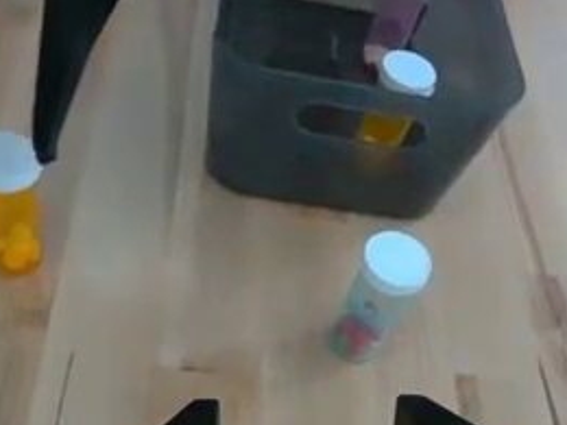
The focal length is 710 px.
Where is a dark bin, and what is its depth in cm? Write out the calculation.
Pixel: (295, 90)
Opposite edges: (212, 71), (520, 71)
Apparent size = 520 - 212 = 308 px
Actual size ≈ 13.6 cm
Distance = focal length * actual size / apparent size = 710 * 13.6 / 308 = 31.4 cm
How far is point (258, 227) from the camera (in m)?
0.343
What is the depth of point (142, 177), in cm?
34.7
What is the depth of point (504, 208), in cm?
38.3
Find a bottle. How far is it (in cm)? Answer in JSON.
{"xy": [1, 155], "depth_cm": 25.8}
